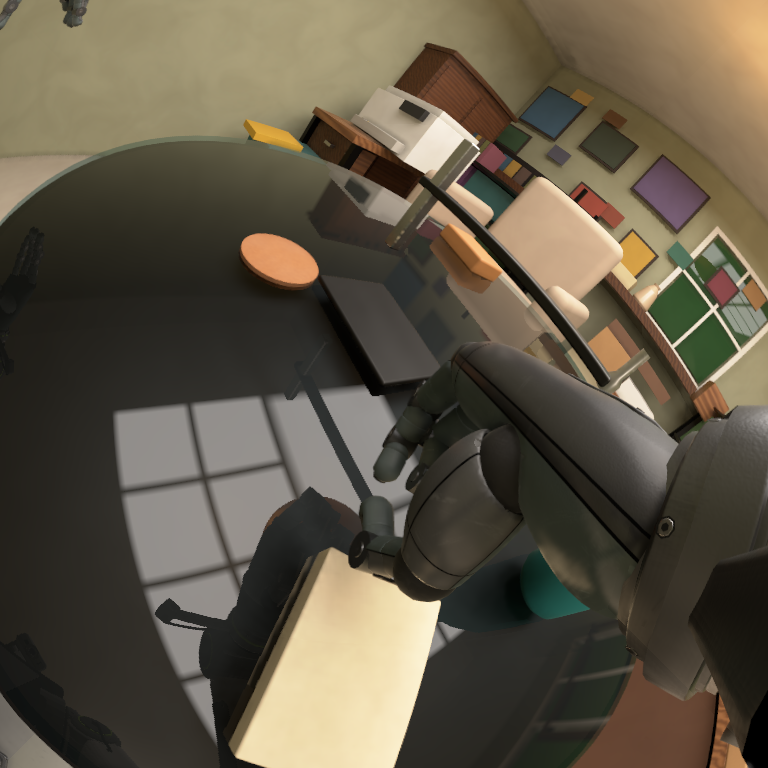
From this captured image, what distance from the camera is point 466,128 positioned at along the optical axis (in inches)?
90.58

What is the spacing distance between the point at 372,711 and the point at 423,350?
13.99 inches

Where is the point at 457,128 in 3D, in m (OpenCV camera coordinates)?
(0.469, -1.630, 1.638)

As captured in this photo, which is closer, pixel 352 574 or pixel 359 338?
pixel 352 574

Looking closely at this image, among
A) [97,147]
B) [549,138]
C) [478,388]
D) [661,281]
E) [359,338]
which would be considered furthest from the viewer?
[549,138]

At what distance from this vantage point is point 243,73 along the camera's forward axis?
4.617 ft

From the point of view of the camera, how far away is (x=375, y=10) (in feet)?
4.22

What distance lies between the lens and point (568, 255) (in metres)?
1.63

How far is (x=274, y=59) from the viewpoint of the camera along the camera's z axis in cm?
141.2

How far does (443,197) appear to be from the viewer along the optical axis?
29.2cm

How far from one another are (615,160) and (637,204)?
472mm

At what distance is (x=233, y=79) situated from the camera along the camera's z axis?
1413 mm

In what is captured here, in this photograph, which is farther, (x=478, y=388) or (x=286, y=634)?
(x=286, y=634)

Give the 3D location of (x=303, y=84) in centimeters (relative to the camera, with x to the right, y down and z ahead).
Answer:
(-59.8, -222.5, 169.5)

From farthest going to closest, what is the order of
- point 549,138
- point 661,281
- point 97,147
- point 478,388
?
point 549,138
point 661,281
point 97,147
point 478,388

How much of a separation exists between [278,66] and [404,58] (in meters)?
1.04

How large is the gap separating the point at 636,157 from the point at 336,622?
3746 millimetres

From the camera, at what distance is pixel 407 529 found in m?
0.10

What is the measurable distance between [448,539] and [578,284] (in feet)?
6.53

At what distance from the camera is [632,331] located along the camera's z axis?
2296mm

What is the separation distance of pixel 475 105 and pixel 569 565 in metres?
3.30

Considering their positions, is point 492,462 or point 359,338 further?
point 359,338

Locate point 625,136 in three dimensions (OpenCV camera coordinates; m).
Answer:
(2.280, -2.337, 1.898)
